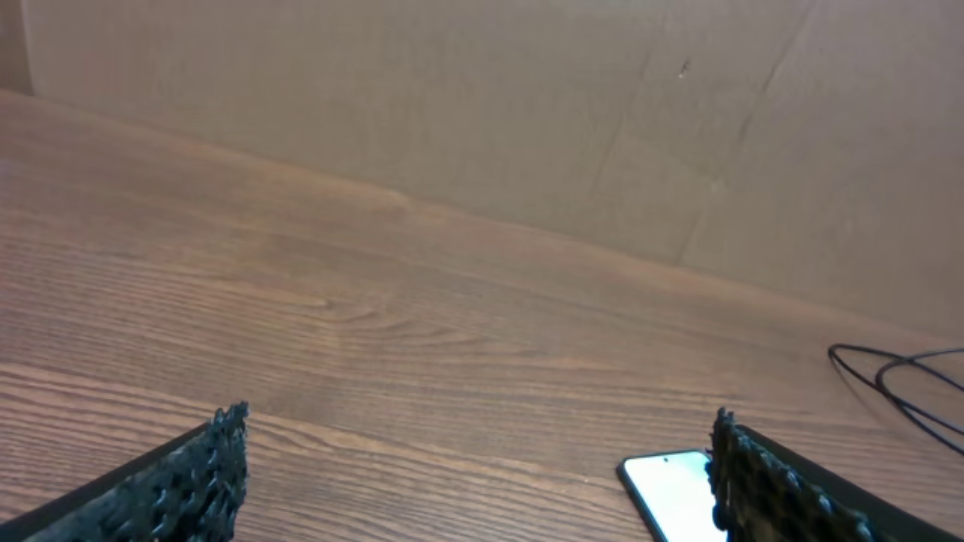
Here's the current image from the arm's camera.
Q: Is the phone positioned to the left or right of the gripper in this frame? Format: JSON
A: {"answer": "right"}
Q: Camera-to-phone range? In centimeters, please. Format: JSON
A: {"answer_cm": 31.8}
Q: In the camera on the hand, the phone is how much up or down from the gripper center line? In centimeters, please. Format: JSON Count up as positive.
A: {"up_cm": -18.9}
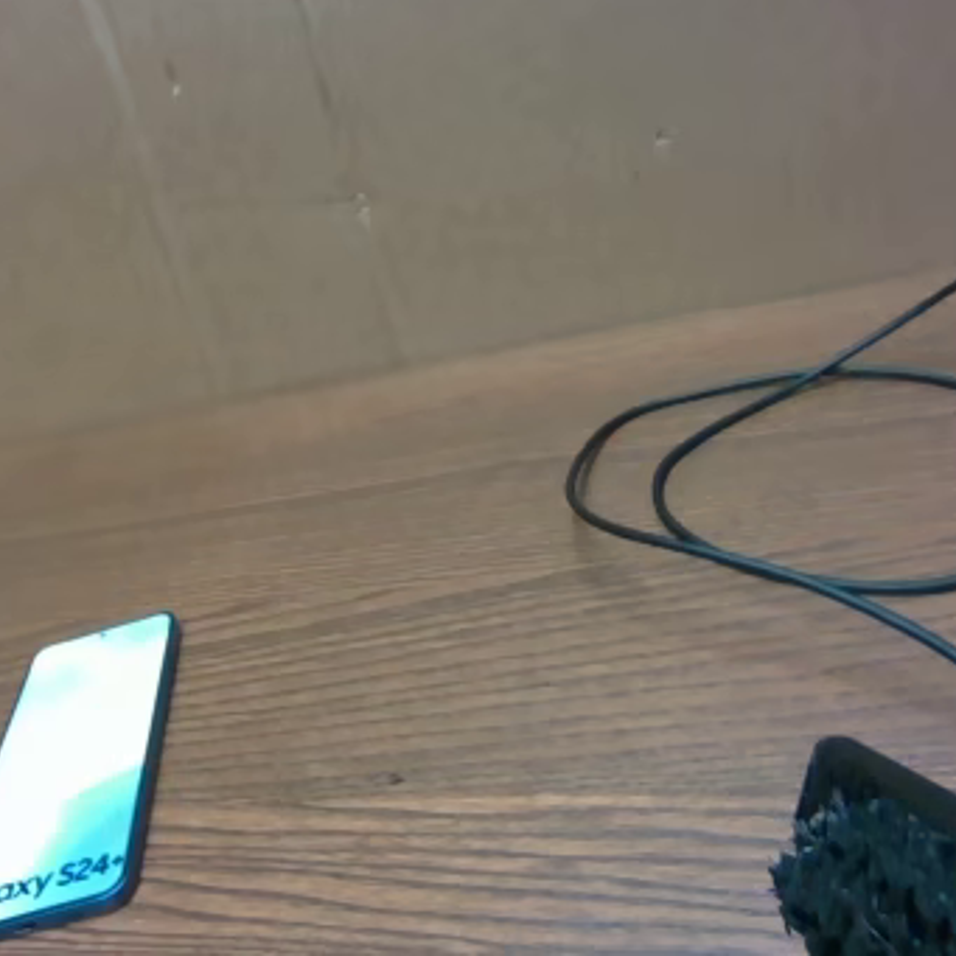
Q: Is the phone positioned to the left or right of the gripper in this frame? Format: JSON
A: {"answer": "left"}
Q: Camera-to-phone range? In centimeters, please. Format: JSON
A: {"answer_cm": 33.8}
Q: In the camera on the hand, the phone is how much up or down from the gripper center line? In centimeters, please. Format: JSON Count up as positive.
A: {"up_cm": -20.2}
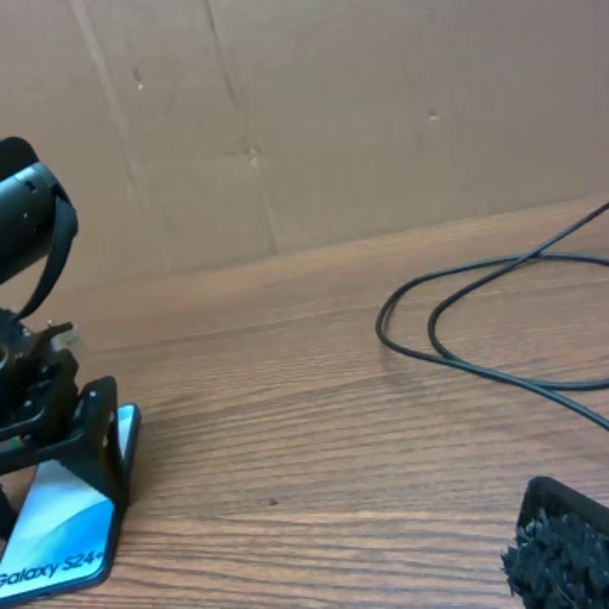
Q: Is the phone positioned to the left or right of the gripper in this frame? Format: JSON
A: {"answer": "left"}
Q: Camera-to-phone range? In centimeters, please. Format: JSON
A: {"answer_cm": 33.1}
Q: In the camera on the hand, the phone is how much up or down from the gripper center line? In centimeters, please. Format: JSON Use signs: + is up.
A: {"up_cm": -19.8}
